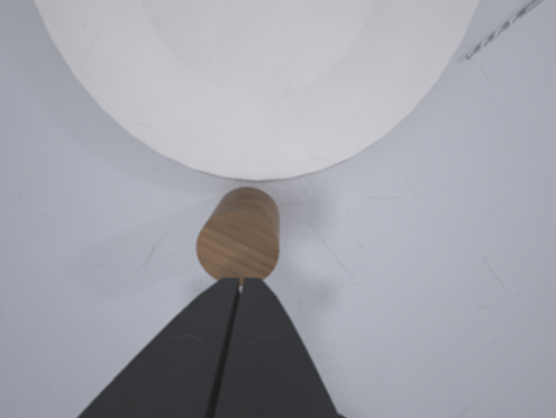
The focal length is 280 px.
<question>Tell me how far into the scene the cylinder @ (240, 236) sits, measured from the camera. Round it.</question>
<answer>15 centimetres.</answer>
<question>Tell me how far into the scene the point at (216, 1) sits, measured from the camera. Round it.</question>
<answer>15 centimetres.</answer>
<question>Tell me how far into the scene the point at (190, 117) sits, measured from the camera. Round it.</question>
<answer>17 centimetres.</answer>
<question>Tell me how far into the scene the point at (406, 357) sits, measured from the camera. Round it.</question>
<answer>24 centimetres.</answer>
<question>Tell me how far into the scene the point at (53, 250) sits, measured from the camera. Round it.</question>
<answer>21 centimetres.</answer>
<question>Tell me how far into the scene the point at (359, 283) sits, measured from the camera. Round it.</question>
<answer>22 centimetres.</answer>
